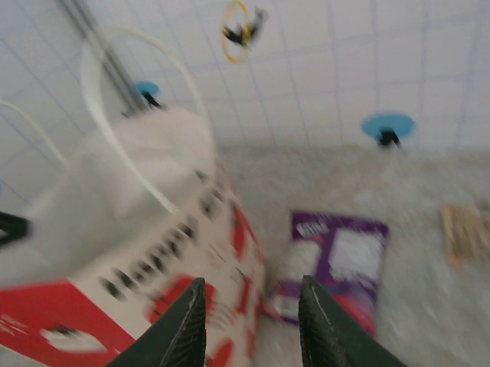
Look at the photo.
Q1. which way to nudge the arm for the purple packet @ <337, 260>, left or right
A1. Right.

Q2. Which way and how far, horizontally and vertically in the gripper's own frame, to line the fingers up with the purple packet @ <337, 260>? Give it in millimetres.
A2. 107 millimetres right; 177 millimetres down.

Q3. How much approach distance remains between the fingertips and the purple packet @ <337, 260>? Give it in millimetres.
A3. 226 millimetres.

